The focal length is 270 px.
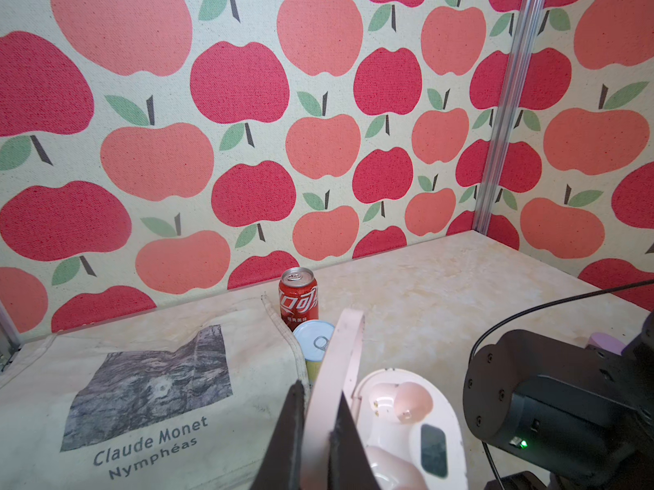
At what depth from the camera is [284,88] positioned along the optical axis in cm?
55.4

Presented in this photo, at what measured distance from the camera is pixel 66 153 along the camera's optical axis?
0.438m

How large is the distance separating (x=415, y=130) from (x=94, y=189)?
716mm

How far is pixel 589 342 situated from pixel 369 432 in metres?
0.571

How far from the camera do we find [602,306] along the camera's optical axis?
1.872 feet

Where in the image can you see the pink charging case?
(408, 425)

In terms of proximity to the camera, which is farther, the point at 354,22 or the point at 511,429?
the point at 354,22

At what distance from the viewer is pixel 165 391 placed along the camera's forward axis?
0.309m

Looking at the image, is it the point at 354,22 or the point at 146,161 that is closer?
the point at 146,161

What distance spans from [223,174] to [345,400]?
555 mm

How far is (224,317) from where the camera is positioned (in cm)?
47.3

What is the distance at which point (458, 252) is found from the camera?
765 millimetres

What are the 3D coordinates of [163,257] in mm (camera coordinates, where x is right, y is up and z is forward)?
(-346, -24, 564)

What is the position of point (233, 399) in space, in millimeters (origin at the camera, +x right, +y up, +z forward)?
(-109, -166, 313)

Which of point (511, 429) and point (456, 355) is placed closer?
point (511, 429)

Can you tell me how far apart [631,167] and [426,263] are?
0.442 metres

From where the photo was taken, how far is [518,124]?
2.564 ft

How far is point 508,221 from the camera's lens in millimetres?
856
